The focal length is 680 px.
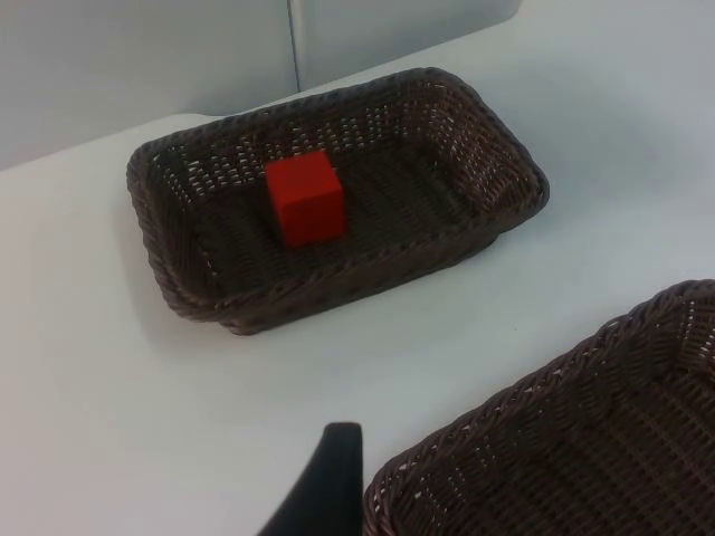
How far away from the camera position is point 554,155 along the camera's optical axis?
0.63m

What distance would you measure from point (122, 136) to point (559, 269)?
423mm

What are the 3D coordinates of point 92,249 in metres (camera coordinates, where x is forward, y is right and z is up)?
(0.572, -0.224, 0.026)

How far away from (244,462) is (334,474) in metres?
0.38

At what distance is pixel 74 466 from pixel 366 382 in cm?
20.2

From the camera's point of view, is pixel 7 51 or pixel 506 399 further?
pixel 7 51

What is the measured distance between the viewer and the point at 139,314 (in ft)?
1.74

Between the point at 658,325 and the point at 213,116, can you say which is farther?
the point at 213,116

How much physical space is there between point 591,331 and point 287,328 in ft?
0.74

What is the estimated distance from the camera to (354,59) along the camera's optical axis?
74.2 centimetres

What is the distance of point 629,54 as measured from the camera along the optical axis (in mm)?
727

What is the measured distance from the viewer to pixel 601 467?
1.430 feet

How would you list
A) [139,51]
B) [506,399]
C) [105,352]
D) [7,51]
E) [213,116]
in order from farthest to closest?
[213,116] → [139,51] → [7,51] → [105,352] → [506,399]

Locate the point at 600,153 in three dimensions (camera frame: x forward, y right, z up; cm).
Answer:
(63.2, 21.8, 11.7)

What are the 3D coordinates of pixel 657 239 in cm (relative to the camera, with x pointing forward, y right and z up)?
(56.6, 24.2, 3.4)

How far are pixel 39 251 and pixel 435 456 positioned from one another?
1.241 feet

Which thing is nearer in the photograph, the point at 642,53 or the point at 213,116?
the point at 213,116

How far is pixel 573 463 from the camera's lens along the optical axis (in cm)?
43.8

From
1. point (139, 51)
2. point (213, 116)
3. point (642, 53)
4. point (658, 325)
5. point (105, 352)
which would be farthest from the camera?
point (642, 53)

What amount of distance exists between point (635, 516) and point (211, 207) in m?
0.39

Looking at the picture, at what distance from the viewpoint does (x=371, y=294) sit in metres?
0.53

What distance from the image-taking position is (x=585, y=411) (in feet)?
1.46

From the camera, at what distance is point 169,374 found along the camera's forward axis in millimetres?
496
